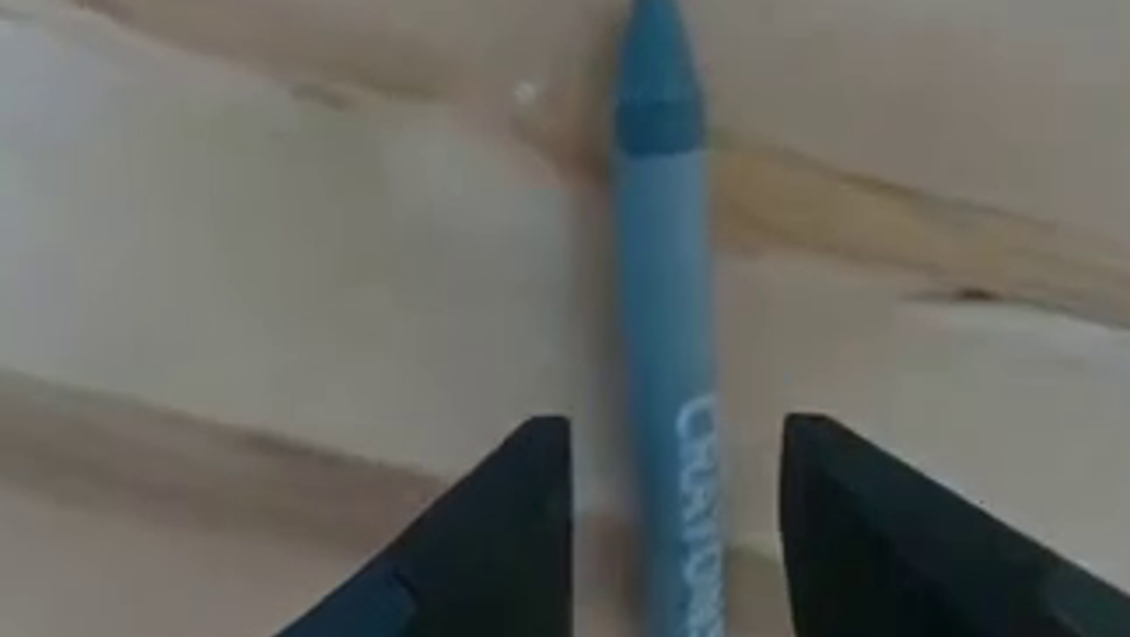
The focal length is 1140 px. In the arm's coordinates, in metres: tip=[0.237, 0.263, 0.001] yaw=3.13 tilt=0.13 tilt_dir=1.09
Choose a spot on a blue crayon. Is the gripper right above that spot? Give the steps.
Blue crayon: at (662, 372)
Where the gripper would land: (691, 451)
Gap right in the image ≈ -0.003 m
Gap up in the image ≈ 0.008 m
Image right, in the arm's axes = (cos(yaw), sin(yaw)) = (cos(3.13), sin(3.13)) = (-1.000, 0.012)
Image up, in the arm's axes = (-sin(yaw), cos(yaw)) = (-0.012, -1.000)
Move = gap right × image right + gap up × image up = -0.003 × (-1.000, 0.012) + 0.008 × (-0.012, -1.000) = (0.003, -0.008) m
Target = tip + move = (0.237, 0.263) + (0.003, -0.008) = (0.240, 0.255) m
Length of the move = √(0.003² + (-0.008)²) = 0.009 m
Lined up (within 0.02 m)? 0.009 < 0.02, so yes
